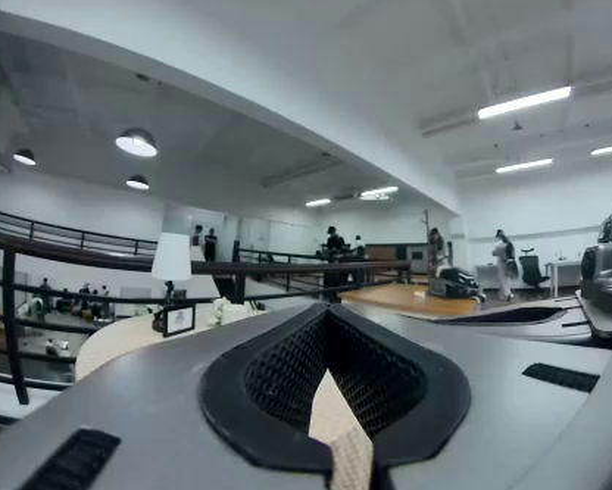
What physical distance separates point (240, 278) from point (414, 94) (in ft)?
11.27

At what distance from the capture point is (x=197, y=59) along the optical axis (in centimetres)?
107.3

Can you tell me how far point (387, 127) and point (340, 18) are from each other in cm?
158.3

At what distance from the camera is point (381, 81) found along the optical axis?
2475 mm

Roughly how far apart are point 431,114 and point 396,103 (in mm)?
753

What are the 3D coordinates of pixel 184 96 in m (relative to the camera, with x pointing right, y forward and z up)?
(-1.828, 2.568, 2.067)

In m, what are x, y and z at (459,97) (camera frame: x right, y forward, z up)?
(2.456, 2.548, 2.233)

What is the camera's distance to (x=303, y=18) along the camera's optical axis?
1.58 meters

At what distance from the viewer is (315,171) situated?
4.78m

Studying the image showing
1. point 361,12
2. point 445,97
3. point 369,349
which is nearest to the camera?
point 369,349

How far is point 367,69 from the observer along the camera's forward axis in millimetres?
2282

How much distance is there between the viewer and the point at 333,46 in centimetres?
192.3

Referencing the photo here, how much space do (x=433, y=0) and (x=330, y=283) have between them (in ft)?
14.28

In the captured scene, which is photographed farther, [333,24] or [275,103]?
[333,24]

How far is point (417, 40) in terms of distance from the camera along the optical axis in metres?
1.72

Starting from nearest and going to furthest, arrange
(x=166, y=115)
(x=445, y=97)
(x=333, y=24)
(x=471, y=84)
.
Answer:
(x=333, y=24), (x=471, y=84), (x=445, y=97), (x=166, y=115)

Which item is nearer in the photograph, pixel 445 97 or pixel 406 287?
pixel 406 287

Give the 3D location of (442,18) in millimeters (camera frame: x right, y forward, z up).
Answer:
(1472, 1354, 2366)

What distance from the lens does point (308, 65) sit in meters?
1.74

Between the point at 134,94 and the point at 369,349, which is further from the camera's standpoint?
the point at 134,94

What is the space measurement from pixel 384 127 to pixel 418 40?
1224 millimetres

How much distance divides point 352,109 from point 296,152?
2.28 metres

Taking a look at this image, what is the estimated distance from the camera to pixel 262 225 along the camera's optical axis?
5.74m
